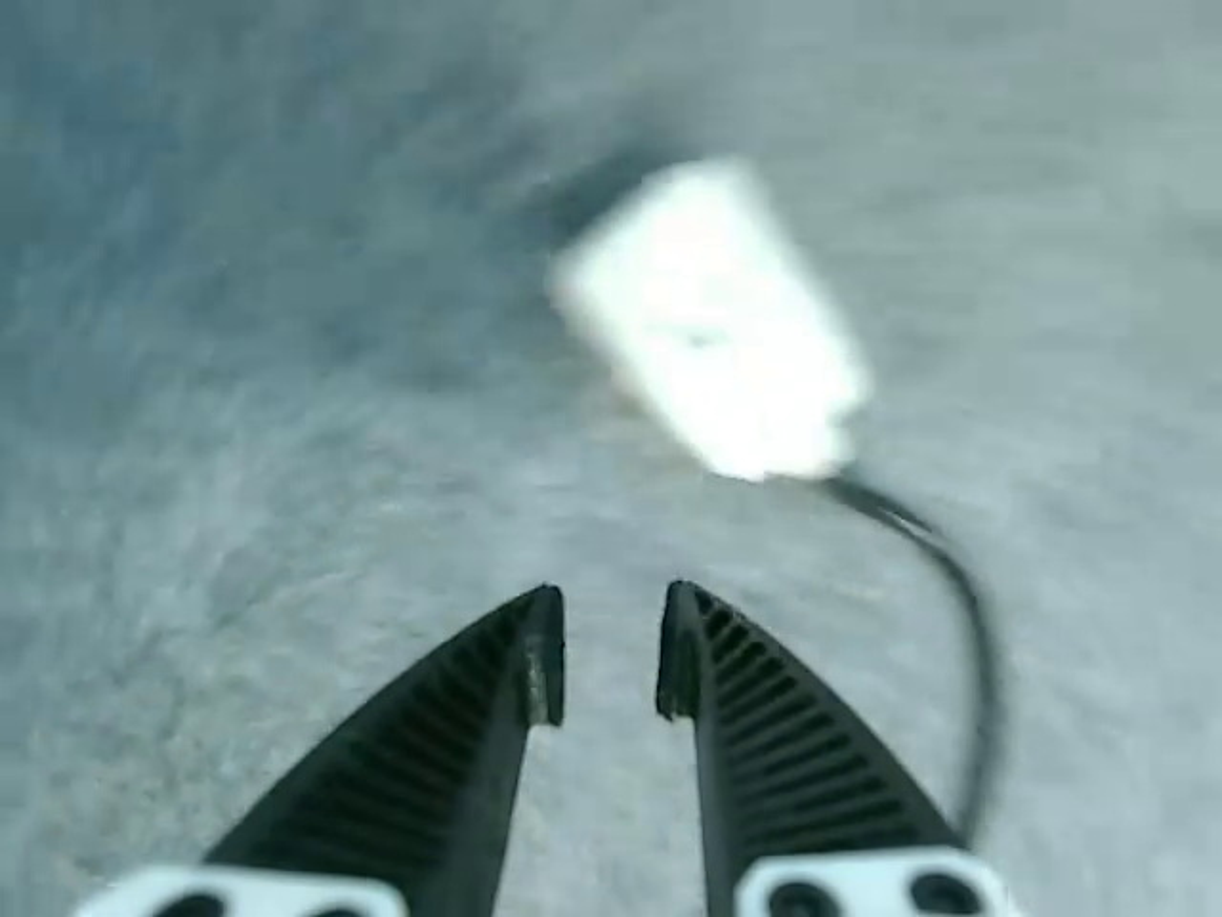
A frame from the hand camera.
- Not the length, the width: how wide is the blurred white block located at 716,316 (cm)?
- 4.1 centimeters
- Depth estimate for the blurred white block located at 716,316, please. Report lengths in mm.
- 163 millimeters
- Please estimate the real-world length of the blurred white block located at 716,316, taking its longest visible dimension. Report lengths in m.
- 0.067 meters
